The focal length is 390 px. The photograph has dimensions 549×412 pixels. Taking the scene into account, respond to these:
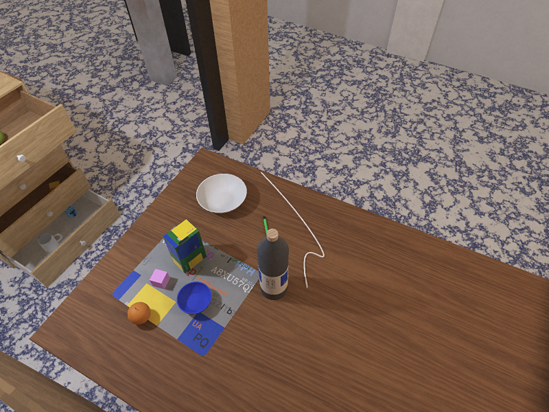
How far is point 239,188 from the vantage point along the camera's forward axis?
4.853 ft

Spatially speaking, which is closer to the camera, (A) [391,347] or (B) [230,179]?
(A) [391,347]

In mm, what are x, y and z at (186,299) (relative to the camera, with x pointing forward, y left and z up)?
(1227, 276, -293)

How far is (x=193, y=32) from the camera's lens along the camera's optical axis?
76.21 inches

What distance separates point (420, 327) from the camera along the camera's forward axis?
1170 millimetres

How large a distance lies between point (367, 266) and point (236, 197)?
0.54m

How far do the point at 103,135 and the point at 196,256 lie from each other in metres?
1.78

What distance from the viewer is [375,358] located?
1.12m

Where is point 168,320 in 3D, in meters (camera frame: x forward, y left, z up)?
(1.193, 0.323, -0.348)

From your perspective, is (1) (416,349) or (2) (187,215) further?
(2) (187,215)

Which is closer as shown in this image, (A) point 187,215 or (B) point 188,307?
(B) point 188,307

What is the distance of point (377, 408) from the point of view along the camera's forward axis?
1.04m

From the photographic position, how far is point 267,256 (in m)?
1.04

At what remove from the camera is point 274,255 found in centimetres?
103.5

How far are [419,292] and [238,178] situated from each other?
0.74 m

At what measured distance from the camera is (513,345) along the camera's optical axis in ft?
3.73

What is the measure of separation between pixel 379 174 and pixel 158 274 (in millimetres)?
1613
